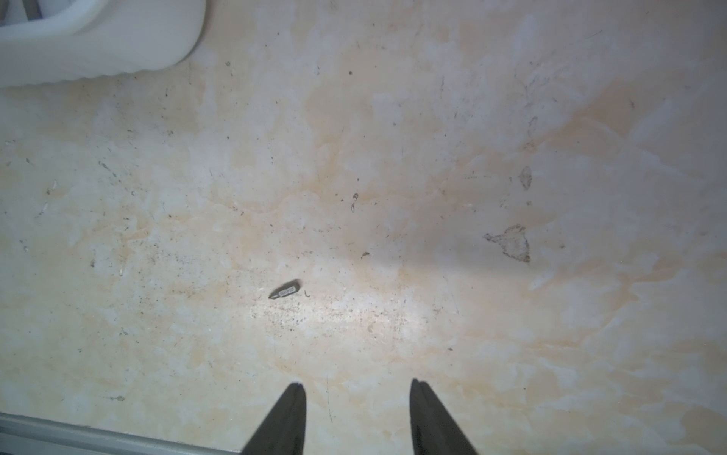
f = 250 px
side-to-side offset of the white storage box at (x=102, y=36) from fingertips
(Unit: mm) Format: JSON Count right as positive. Answer: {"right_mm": -128}
would 60 mm of forward travel leave the gripper short of the white storage box
Format: JSON Answer: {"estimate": true}
In the image, to point at the white storage box, up or down for the end effector? Format: JSON Answer: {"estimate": "up"}
